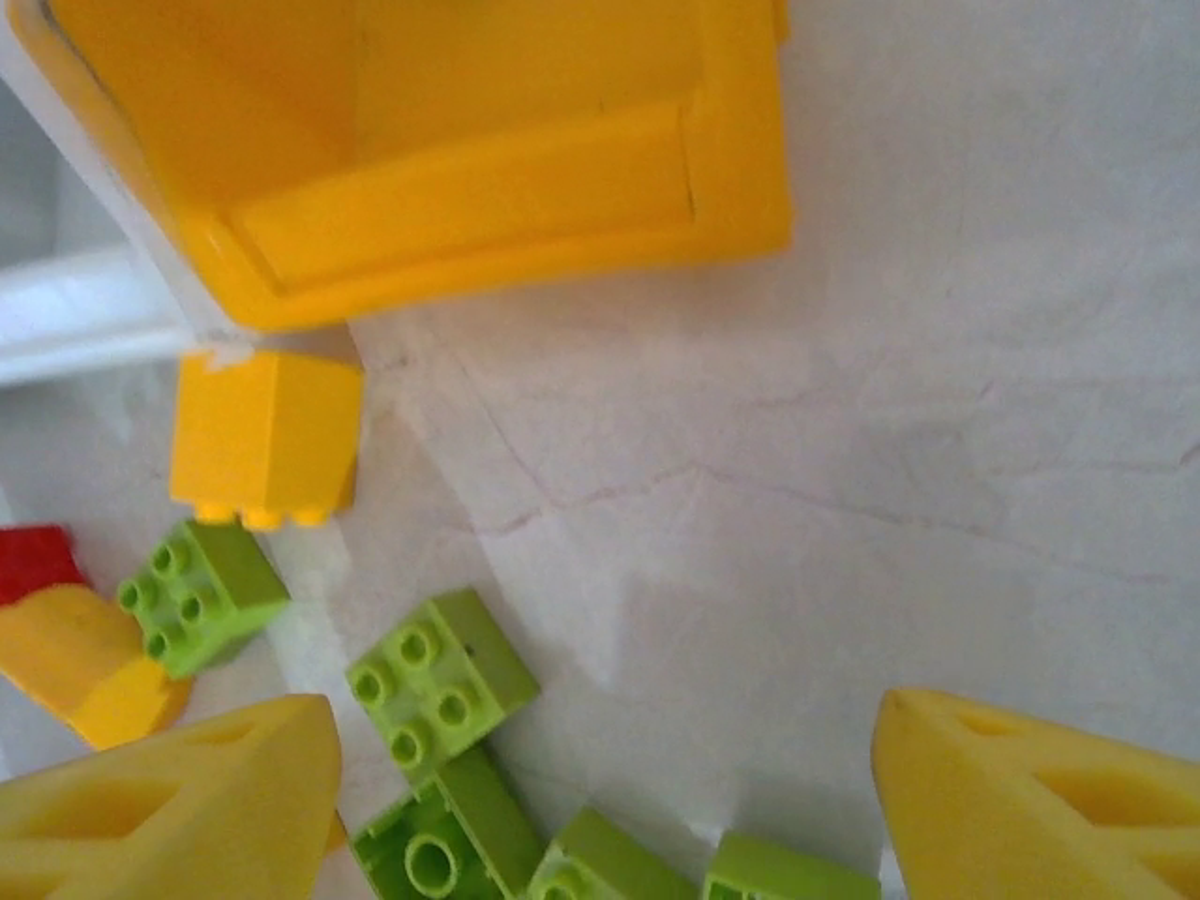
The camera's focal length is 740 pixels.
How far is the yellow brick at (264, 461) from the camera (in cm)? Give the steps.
Actual span: about 4.3 cm
Edges: (259, 530), (274, 354)
Apparent span = sqrt((274 - 259)^2 + (530 - 354)^2) = 177 px
Depth = focal length * actual span / apparent span = 740 * 4.3 / 177 = 18.0 cm
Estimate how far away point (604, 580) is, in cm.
17.3
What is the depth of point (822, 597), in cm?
15.5
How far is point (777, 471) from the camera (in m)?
0.159
